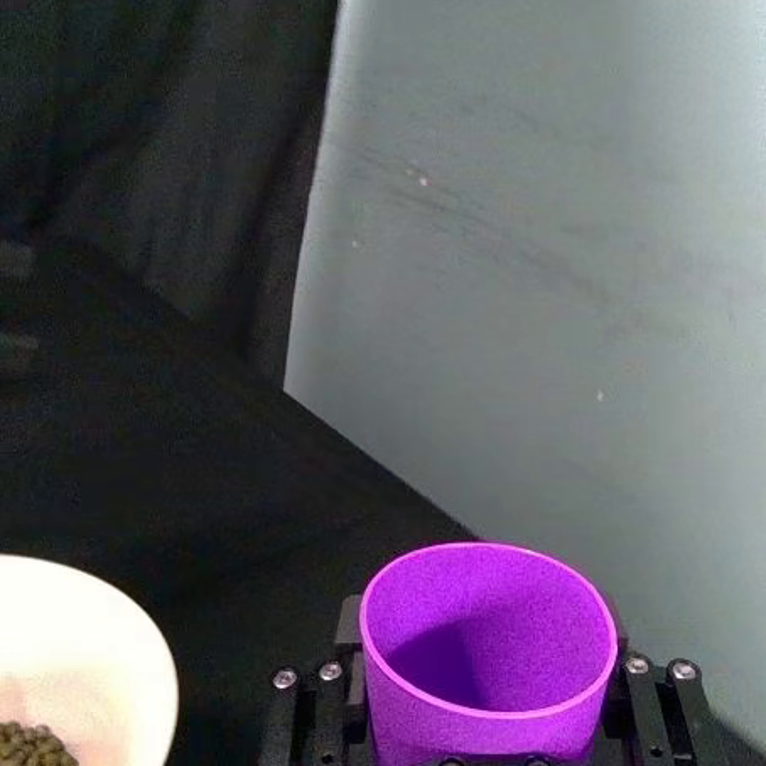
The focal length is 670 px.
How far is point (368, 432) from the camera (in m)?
0.96
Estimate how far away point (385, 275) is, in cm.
90.2
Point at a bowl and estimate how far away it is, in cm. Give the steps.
Position in the image: (24, 640)
Edge pixels: (14, 718), (56, 564)
Span in the image = √((56 − 14)² + (718 − 564)²) = 160 px
Physical span ≈ 6.3 cm
Distance from the camera = focal length × physical span / span in the image = 670 × 6.3 / 160 = 26.4 cm
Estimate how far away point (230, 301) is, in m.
0.92
